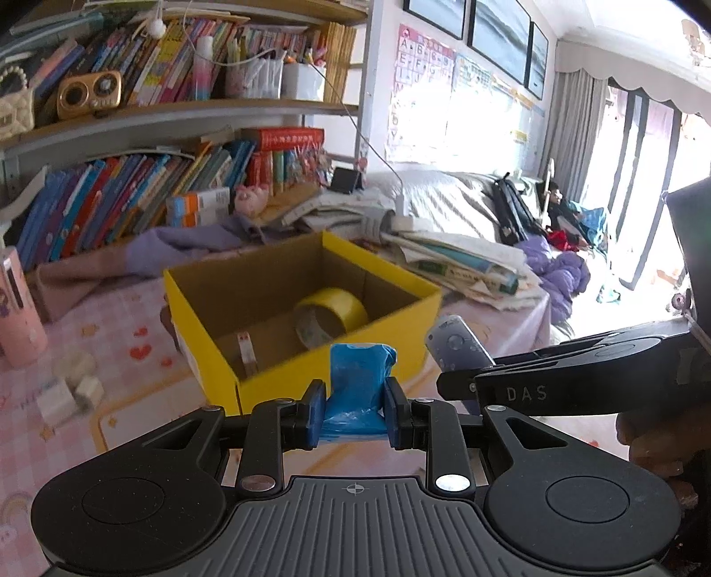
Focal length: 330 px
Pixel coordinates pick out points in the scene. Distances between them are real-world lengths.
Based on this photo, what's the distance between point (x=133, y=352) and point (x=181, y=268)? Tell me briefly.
Best guess: 14.9 cm.
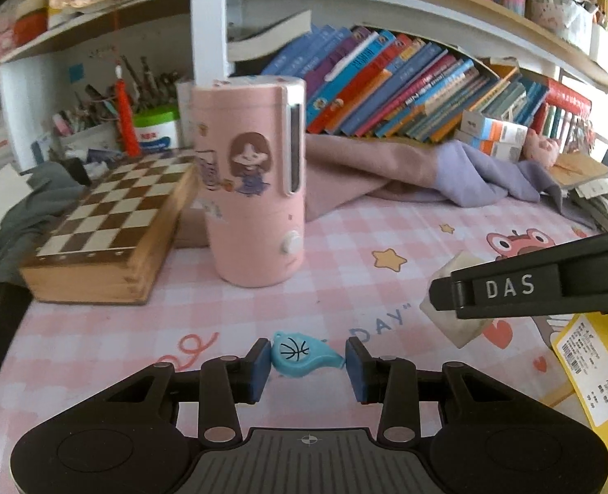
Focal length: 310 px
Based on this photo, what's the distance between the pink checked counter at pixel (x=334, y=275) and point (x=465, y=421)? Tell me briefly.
Best guess: 22.0 cm.
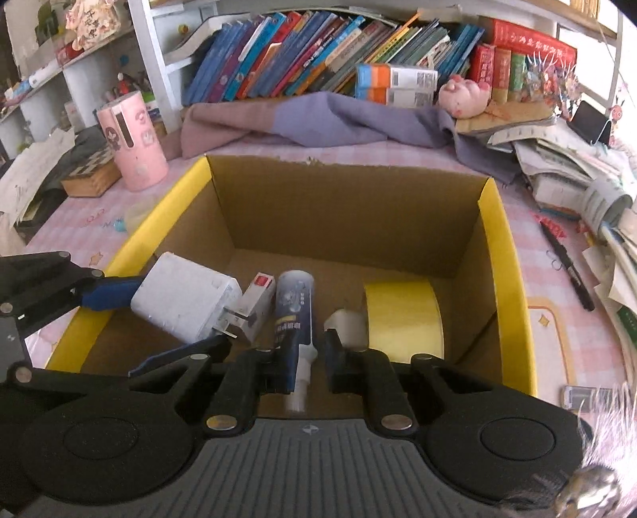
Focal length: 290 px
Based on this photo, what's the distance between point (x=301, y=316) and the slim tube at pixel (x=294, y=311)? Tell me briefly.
Best guess: 0.7 cm.
